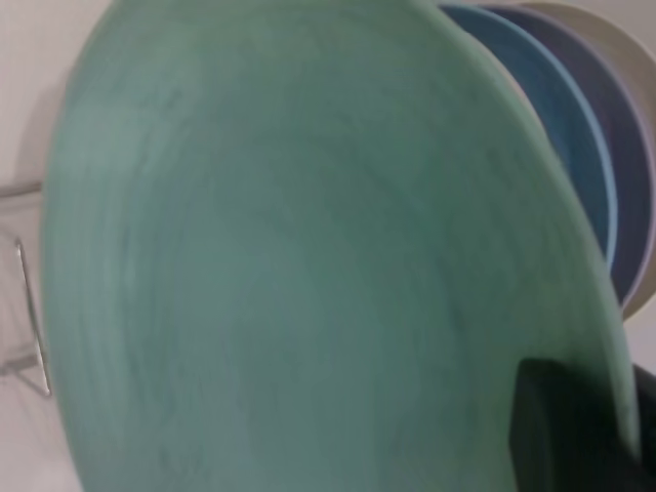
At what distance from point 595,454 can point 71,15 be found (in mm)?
324

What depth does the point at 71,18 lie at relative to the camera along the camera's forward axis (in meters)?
0.323

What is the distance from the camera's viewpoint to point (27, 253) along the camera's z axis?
0.320m

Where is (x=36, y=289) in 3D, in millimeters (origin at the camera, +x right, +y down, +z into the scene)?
(-146, 20, 322)

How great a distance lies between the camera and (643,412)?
0.107 meters

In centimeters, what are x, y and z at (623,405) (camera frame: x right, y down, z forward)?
(5.3, 2.7, 11.0)

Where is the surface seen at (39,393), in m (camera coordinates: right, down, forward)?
(-0.148, 0.074, 0.329)

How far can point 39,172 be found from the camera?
320 mm

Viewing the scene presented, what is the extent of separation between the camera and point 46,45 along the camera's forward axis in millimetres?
318

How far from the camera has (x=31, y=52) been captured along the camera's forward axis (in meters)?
0.314

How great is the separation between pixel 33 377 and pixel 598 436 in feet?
0.990

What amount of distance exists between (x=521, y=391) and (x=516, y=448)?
0.46 inches

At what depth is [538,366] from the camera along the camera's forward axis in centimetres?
12.0

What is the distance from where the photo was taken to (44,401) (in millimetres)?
330

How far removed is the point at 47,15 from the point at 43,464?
23.2cm

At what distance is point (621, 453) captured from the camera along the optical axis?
92 mm
